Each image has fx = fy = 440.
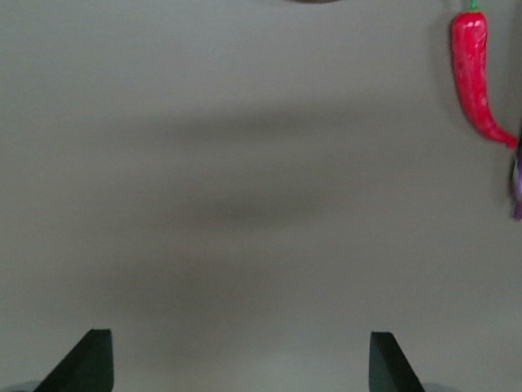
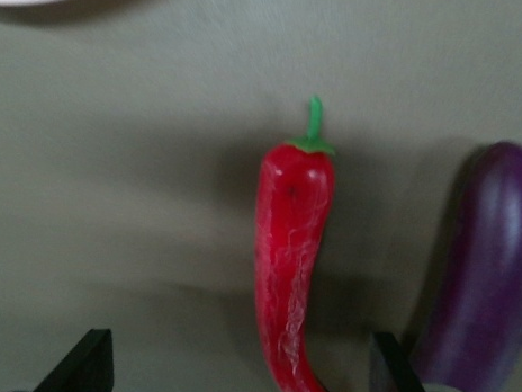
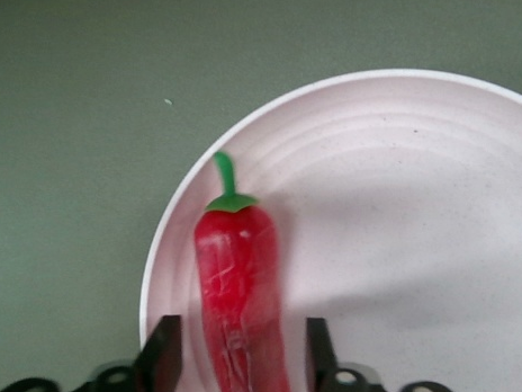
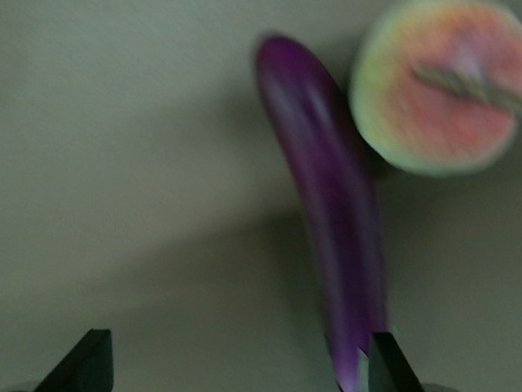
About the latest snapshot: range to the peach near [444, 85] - 18.5 centimeters.
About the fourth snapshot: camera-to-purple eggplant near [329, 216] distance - 21.9 centimeters.
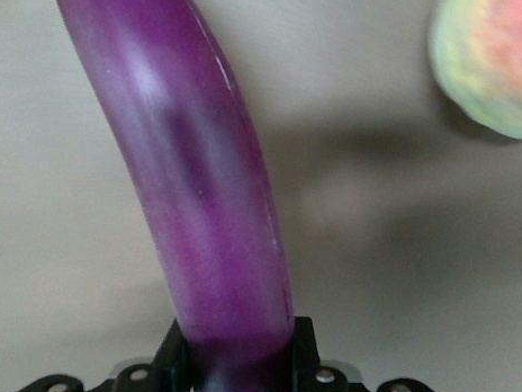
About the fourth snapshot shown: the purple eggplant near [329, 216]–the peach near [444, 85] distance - 8.1 centimeters.
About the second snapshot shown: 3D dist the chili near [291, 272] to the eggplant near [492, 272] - 8.3 centimeters.
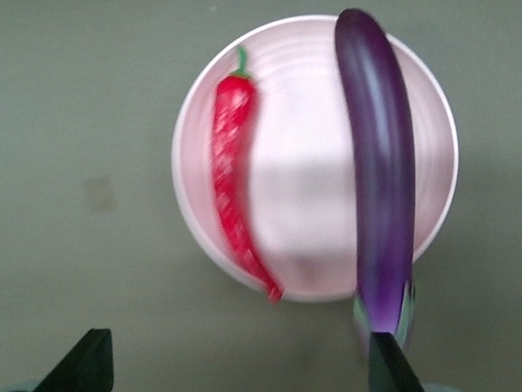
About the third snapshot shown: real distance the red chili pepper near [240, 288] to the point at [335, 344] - 5.4 centimeters.
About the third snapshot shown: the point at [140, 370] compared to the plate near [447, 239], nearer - The point at [140, 370].
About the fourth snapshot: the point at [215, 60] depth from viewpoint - 22.7 centimeters.
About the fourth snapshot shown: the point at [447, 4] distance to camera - 17.9 centimeters.
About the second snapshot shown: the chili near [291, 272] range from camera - 18.4 centimeters.
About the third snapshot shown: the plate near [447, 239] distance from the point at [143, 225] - 13.3 centimeters.
